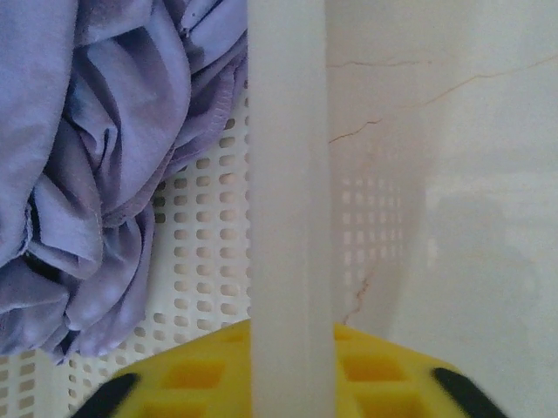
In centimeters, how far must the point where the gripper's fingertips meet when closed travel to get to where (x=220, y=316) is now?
9.1

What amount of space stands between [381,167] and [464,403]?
10.6 centimetres

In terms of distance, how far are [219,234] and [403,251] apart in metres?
0.090

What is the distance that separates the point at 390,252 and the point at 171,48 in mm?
121

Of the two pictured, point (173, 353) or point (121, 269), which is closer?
point (173, 353)

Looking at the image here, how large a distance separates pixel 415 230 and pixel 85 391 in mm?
228

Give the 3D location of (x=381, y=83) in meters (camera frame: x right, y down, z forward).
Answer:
(0.044, -0.055, 0.149)

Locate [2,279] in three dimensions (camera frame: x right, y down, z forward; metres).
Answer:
(-0.125, 0.032, 0.154)

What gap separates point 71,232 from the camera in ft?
0.462

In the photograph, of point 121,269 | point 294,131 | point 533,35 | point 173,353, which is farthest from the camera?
point 121,269

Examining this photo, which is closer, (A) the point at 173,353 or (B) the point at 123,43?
(A) the point at 173,353

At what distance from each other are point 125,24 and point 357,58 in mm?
96

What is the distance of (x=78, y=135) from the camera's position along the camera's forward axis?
133 mm

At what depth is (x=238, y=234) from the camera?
17.2 cm

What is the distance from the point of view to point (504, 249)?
126mm

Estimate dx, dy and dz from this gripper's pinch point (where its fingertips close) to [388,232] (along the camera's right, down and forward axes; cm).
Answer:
(4.4, -2.5, 5.1)

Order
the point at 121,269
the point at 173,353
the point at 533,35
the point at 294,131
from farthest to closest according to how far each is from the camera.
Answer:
the point at 121,269, the point at 533,35, the point at 173,353, the point at 294,131

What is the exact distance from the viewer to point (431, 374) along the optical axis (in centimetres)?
6.2

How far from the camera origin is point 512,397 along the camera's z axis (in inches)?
4.85

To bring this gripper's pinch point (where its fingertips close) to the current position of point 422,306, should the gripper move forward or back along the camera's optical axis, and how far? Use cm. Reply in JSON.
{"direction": "forward", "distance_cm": 4.4}

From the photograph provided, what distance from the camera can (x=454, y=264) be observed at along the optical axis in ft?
0.438

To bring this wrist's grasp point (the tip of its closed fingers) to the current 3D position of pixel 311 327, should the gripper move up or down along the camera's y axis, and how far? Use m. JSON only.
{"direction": "up", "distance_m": 0.019}

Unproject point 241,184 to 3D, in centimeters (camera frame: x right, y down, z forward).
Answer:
(-1.9, -1.2, 17.3)

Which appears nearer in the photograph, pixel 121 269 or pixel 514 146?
pixel 514 146

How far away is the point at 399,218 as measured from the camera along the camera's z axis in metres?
0.143

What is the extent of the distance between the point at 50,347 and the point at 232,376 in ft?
0.648

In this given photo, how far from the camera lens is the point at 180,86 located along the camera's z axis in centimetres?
14.1
